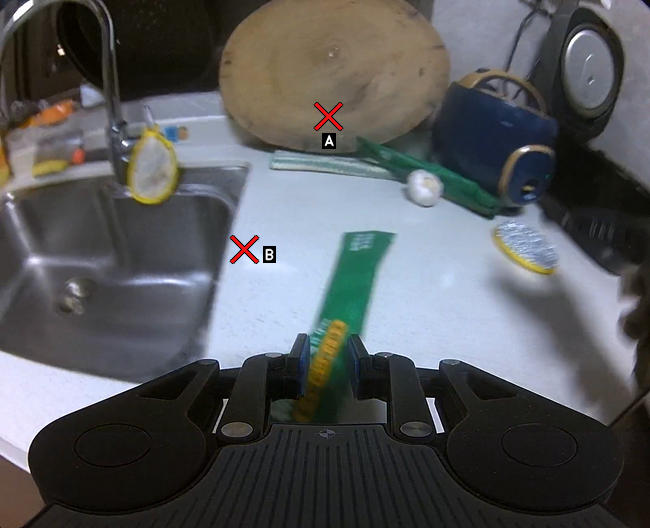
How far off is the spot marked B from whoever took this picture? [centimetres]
31.1 centimetres.

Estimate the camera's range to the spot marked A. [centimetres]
46.5 centimetres.

